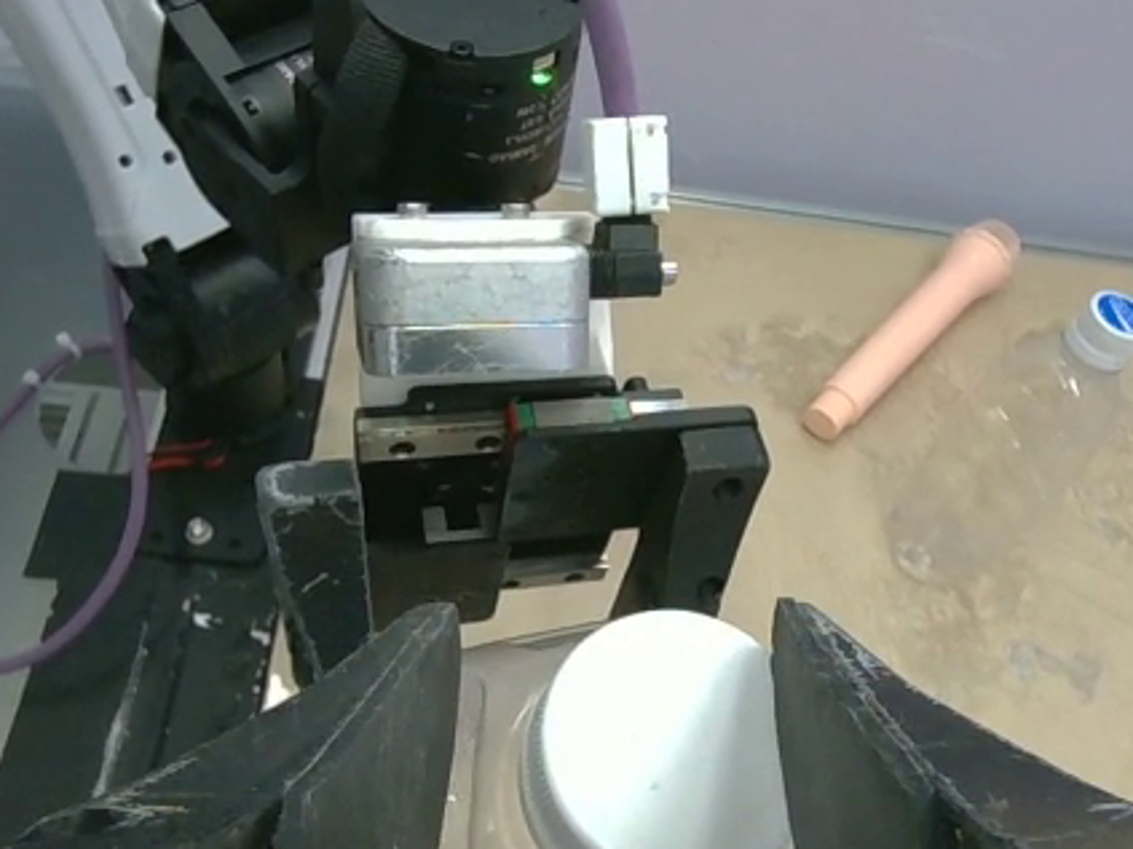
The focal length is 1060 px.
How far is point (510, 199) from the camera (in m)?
0.272
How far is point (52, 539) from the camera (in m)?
0.546
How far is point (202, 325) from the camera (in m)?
0.480
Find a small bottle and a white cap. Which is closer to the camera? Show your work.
Small bottle: at (1021, 435), depth ≈ 70.4 cm
White cap: at (652, 761), depth ≈ 13.8 cm
Compare the depths: 13.8 < 70.4
Closer: white cap
